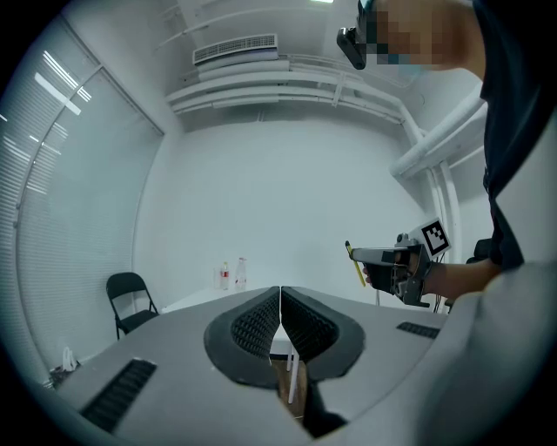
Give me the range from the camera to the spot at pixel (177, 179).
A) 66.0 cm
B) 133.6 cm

B

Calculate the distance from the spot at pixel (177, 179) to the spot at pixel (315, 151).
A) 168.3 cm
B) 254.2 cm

A

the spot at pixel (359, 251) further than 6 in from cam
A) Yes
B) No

A

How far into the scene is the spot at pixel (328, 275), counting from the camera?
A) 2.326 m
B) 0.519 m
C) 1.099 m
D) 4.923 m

C

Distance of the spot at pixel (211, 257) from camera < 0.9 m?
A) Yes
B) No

B

